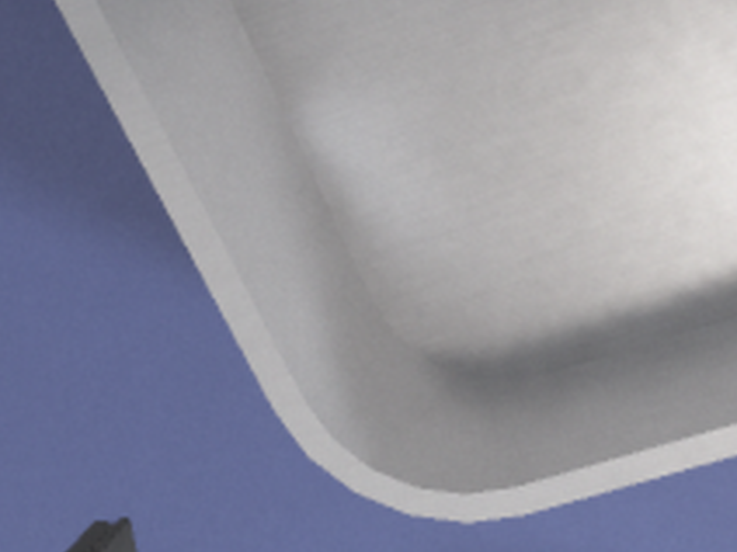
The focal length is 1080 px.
At what distance from the camera does the point at (57, 449) appear? [cm] Return JSON. Answer: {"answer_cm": 36.8}
I'd like to know the distance between the point at (57, 449) and the point at (634, 550). [cm] Return JSON. Answer: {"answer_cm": 18.0}
Range to the point at (133, 168)? [cm] Return JSON. Answer: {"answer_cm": 32.5}
Is the point at (634, 550) more distant from the camera than 20 cm? Return JSON. Answer: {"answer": true}
does the point at (735, 244) exceed 60 cm in distance from the camera
Return JSON. Answer: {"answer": false}
Tell me the distance from the viewpoint to the point at (26, 505). [cm] Return JSON. Answer: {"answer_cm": 37.9}
